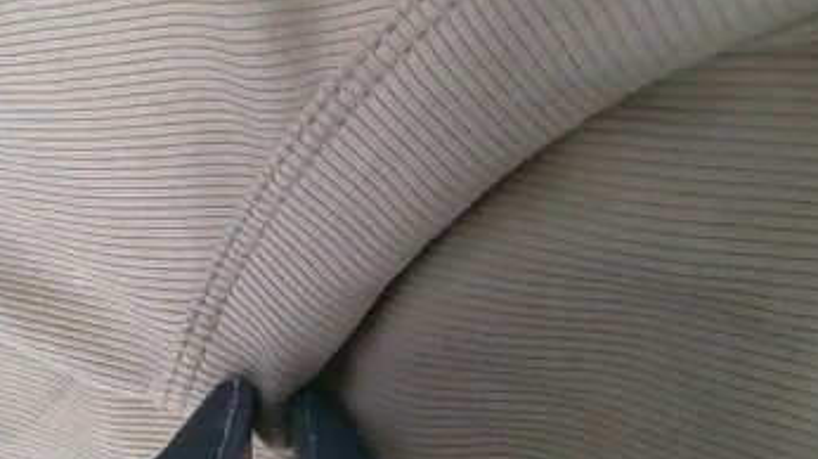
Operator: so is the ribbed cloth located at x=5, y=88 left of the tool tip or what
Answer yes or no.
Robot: Yes
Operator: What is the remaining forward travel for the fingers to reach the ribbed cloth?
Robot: 5.1 cm
